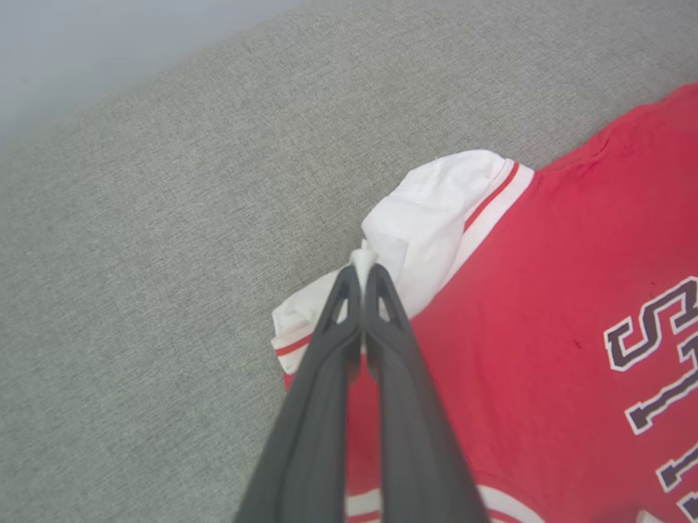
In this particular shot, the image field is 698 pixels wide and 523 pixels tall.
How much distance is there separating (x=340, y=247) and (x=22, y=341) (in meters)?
0.177

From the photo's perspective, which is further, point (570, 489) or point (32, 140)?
point (32, 140)

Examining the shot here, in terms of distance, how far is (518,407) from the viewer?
17.1 centimetres

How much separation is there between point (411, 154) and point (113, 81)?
1.149 feet

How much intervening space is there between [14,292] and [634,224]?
0.357 metres

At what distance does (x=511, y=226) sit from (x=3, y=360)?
0.283 meters

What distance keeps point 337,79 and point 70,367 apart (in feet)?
0.753

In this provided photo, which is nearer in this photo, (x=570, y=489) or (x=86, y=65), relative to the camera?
(x=570, y=489)

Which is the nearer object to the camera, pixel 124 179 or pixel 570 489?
pixel 570 489

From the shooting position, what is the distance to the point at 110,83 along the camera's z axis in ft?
1.244

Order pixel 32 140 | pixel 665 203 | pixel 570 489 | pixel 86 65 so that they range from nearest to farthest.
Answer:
pixel 570 489 < pixel 665 203 < pixel 32 140 < pixel 86 65

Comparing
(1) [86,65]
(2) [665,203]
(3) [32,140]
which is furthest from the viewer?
(1) [86,65]

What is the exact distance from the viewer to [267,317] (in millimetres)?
191

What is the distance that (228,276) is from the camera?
0.200 metres

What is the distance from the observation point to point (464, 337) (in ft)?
0.594

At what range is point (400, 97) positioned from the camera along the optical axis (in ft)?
0.759

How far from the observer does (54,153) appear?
243 mm

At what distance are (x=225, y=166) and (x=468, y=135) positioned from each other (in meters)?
0.153

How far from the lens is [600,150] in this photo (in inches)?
8.08

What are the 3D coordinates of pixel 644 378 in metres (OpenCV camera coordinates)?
(0.155, 0.062, 0.173)

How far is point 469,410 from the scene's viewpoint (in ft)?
0.560

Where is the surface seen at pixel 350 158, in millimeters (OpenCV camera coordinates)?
(1, -63, 219)

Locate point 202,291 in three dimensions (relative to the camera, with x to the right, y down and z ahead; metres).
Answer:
(-0.078, 0.016, 0.198)
